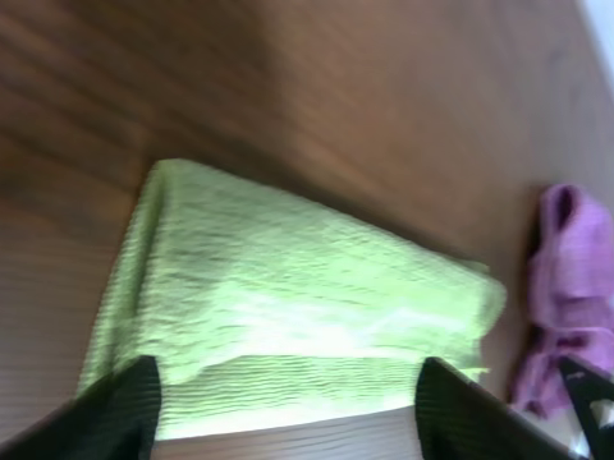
What distance is the green cloth near x=291, y=308 from the robot's fingertips? A rough figure will do. -> Roughly 4in.
